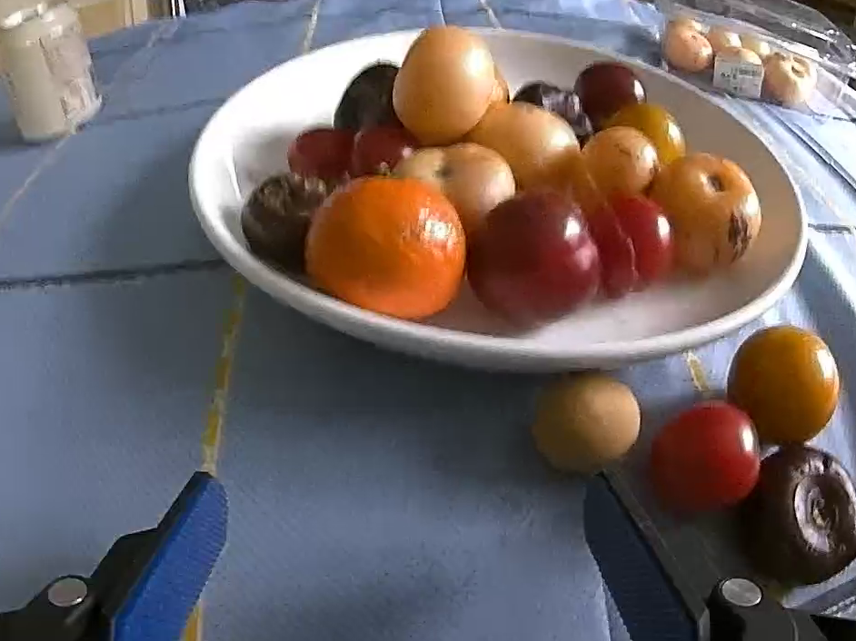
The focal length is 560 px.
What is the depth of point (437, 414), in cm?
16.2
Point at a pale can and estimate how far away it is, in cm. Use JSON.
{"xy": [46, 70], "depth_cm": 27.0}
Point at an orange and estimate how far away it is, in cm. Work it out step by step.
Location: (387, 247)
Edge pixels: (311, 225), (464, 263)
Size in pixels = √((464 - 311)² + (263 - 225)²) = 158 px
True size ≈ 4.2 cm
Distance = focal length · true size / size in pixels = 560 · 4.2 / 158 = 14.9 cm
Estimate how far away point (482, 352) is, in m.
0.133
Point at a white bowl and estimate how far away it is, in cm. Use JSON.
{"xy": [260, 141], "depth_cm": 23.6}
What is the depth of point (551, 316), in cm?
15.8
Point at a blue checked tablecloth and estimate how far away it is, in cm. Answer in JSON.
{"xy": [42, 395], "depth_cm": 16.6}
